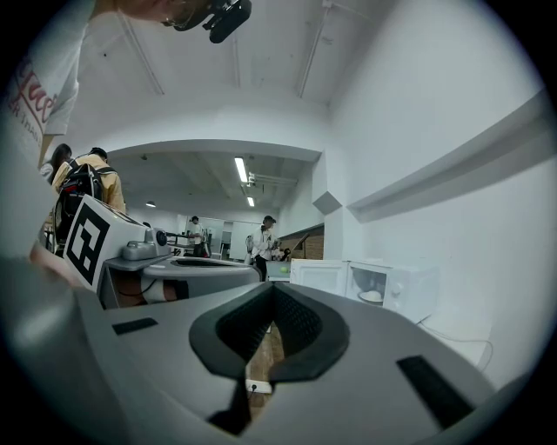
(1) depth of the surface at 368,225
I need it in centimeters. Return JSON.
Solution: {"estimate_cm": 102.6}
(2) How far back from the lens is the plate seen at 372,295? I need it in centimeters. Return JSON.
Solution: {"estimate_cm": 57.5}
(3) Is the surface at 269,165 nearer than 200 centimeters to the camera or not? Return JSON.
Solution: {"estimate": false}
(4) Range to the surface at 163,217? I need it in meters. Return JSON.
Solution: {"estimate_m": 4.976}
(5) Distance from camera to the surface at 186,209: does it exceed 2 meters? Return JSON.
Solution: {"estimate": true}
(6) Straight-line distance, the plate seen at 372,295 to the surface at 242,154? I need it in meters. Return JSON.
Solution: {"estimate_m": 3.418}
